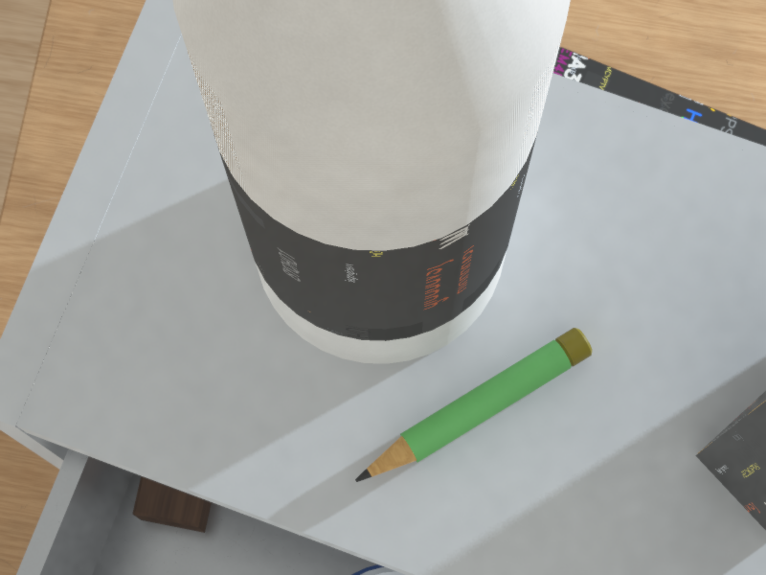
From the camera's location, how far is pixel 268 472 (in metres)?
0.58

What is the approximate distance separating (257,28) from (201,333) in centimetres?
25.7

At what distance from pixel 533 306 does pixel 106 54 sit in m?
0.70

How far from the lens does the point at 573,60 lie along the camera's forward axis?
1202mm

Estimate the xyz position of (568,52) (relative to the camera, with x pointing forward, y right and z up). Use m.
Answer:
(1.204, 0.131, 0.167)

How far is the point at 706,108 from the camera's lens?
1.19m

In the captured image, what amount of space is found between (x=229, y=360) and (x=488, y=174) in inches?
8.08

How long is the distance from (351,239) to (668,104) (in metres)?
0.81

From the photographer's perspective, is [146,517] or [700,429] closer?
[700,429]

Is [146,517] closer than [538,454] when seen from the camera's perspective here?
No

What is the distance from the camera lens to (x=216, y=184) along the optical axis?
0.60 meters

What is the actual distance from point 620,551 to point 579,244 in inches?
4.22

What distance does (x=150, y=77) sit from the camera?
24.02 inches

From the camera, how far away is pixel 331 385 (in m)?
0.58

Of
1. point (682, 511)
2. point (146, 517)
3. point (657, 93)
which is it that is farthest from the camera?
point (657, 93)

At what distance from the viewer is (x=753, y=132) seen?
118.9 cm

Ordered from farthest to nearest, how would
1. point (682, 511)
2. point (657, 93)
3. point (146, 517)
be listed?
point (657, 93)
point (146, 517)
point (682, 511)

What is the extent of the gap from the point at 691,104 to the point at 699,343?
63.4 centimetres

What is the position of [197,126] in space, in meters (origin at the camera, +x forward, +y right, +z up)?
(0.606, -0.066, 0.057)

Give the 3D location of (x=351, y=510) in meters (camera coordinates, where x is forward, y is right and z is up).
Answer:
(0.574, -0.011, -0.075)

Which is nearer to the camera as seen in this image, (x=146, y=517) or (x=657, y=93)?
(x=146, y=517)

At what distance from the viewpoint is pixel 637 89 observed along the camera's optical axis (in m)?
1.20

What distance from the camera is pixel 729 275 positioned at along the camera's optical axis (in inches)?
23.33
